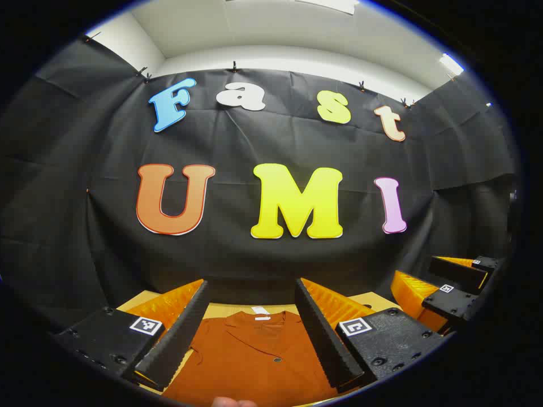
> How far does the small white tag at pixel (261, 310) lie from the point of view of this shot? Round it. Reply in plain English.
The small white tag at pixel (261, 310) lies at roughly 58 cm from the camera.
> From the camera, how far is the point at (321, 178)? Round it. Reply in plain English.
The distance from the camera to the point at (321, 178) comes out to 65 cm.
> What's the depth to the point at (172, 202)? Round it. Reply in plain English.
The picture puts the point at (172, 202) at a depth of 58 cm.
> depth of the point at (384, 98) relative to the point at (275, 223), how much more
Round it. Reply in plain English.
The point at (384, 98) is more remote from the camera than the point at (275, 223) by 14 cm.
